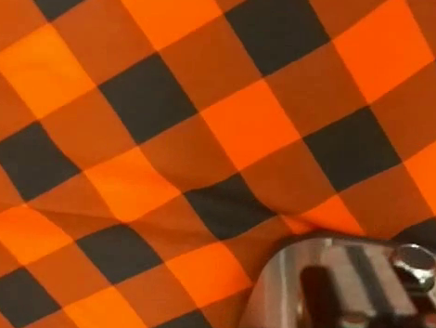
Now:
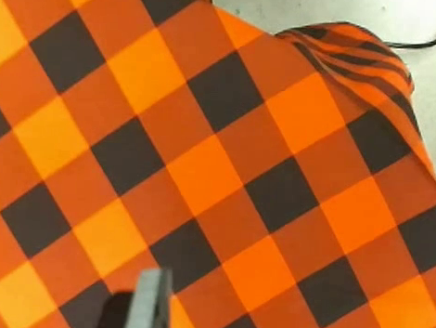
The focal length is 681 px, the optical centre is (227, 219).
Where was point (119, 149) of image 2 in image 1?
out of view
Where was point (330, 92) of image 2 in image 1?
out of view
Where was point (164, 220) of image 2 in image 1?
out of view
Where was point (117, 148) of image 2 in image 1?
out of view
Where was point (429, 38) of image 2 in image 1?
out of view
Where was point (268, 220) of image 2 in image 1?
out of view
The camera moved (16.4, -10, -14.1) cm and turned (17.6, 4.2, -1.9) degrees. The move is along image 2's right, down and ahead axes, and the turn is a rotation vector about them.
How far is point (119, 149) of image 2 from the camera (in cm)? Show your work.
Match in image 1: out of view, so can't triangulate
Estimated depth ≈ 46.9 cm
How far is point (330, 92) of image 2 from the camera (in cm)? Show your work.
Match in image 1: out of view, so can't triangulate
Estimated depth ≈ 45.6 cm
